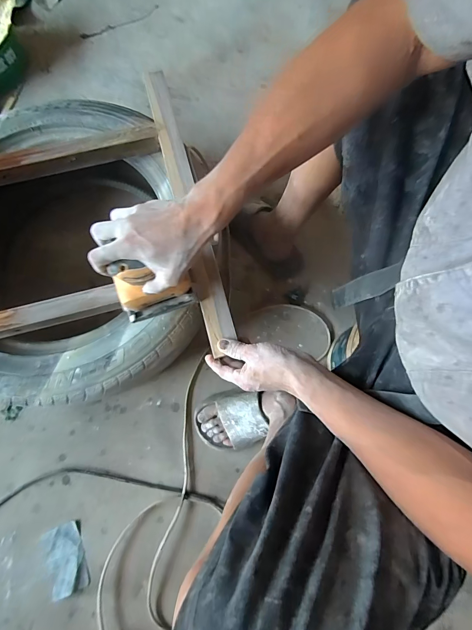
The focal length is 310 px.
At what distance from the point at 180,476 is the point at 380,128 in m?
0.670

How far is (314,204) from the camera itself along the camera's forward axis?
55.1cm

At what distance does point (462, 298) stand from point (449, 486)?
16.2 cm

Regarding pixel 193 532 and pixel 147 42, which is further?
pixel 147 42

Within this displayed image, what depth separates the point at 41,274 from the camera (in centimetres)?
75.7

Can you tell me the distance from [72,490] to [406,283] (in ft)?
2.264

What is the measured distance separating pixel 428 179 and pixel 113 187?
650mm

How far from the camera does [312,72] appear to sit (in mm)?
244

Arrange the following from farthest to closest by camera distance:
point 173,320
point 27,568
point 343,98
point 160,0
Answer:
1. point 160,0
2. point 27,568
3. point 173,320
4. point 343,98

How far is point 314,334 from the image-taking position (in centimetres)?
72.5

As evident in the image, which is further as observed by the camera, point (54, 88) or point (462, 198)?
point (54, 88)

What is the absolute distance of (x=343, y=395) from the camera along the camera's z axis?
35.6cm

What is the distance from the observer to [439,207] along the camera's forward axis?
9.54 inches

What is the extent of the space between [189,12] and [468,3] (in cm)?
105.9

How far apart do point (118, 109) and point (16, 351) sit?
0.488 metres

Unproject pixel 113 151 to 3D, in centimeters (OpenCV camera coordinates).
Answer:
(-22.3, -29.6, 52.6)

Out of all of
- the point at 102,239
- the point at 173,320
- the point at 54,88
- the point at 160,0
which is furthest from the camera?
the point at 160,0

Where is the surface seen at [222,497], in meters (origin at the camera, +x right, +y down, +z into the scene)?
(-0.031, 0.350, 0.646)

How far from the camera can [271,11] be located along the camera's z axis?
2.863 feet

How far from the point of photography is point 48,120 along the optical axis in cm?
56.1

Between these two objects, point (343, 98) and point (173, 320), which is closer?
point (343, 98)

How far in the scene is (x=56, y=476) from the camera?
2.057ft

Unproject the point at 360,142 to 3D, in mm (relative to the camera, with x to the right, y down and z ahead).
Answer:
(144, -204, 364)
